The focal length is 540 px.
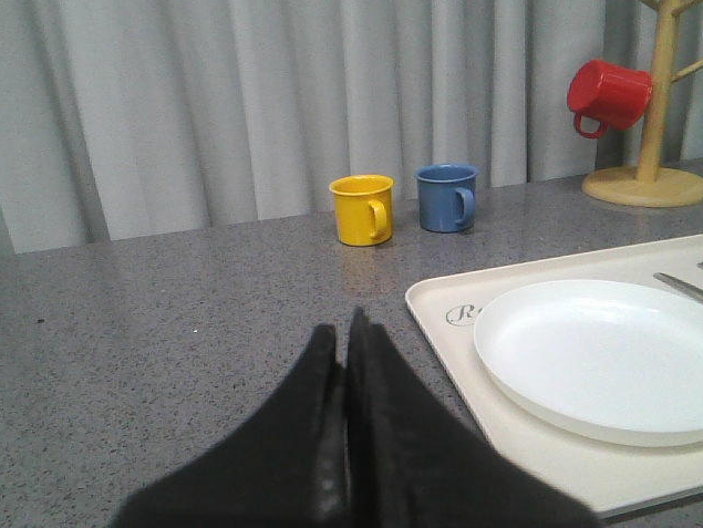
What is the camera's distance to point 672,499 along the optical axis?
287 millimetres

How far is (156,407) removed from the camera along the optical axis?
1.312 ft

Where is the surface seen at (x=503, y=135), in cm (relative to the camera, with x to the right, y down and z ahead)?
(22.0, -18.7, 78.3)

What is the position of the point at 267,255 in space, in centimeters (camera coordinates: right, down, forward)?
(-10.1, -1.1, 65.1)

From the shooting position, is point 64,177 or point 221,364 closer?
point 221,364

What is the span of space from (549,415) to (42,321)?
472mm

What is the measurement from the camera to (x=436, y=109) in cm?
75.0

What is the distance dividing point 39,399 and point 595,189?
26.62 inches

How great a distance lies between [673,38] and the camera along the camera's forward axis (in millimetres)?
647

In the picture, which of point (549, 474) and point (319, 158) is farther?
point (319, 158)

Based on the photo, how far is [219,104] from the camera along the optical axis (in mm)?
708

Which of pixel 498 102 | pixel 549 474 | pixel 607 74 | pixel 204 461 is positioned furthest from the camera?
pixel 498 102

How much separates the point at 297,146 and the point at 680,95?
1.905ft

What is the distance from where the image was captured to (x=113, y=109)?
0.671 m

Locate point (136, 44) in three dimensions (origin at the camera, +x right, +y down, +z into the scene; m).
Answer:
(-0.259, -0.264, 0.648)

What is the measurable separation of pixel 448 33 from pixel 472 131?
0.142 metres

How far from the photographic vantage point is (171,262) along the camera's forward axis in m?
0.651

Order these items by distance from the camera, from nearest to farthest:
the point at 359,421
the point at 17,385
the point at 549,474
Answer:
1. the point at 359,421
2. the point at 549,474
3. the point at 17,385

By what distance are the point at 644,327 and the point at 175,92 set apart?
580 millimetres

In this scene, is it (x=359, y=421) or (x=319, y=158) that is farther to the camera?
(x=319, y=158)

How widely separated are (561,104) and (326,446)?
81.7cm

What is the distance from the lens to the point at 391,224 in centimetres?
65.3

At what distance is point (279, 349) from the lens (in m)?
0.456
